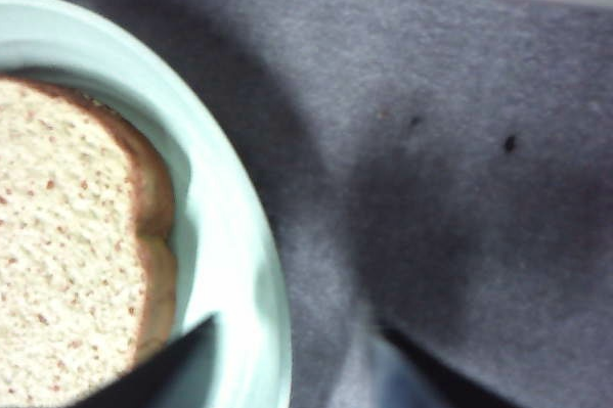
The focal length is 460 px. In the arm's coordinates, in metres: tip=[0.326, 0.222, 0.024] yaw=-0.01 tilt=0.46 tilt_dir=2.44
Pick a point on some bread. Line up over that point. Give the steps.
Bread: pixel (41, 246)
Going straight down, the gripper lands at: (293, 322)
Offset right in the picture ~ -0.085 m
Offset up in the picture ~ 0.019 m
Picture right, in the arm's axes = (cos(yaw), sin(yaw)) = (cos(-0.01), sin(-0.01)) = (1.000, -0.010)
Picture up, in the arm's axes = (-sin(yaw), cos(yaw)) = (0.010, 1.000)
Move = offset right * picture right + offset up * picture up = -0.085 * (1.000, -0.010) + 0.019 * (0.010, 1.000) = (-0.085, 0.020) m
New position = tip + move = (0.326, 0.222) + (-0.085, 0.020) = (0.241, 0.242) m
Length of the move = sqrt((-0.085)**2 + 0.020**2) = 0.087 m
Lined up to begin with (within 0.02 m)? 0.087 >= 0.02, so no
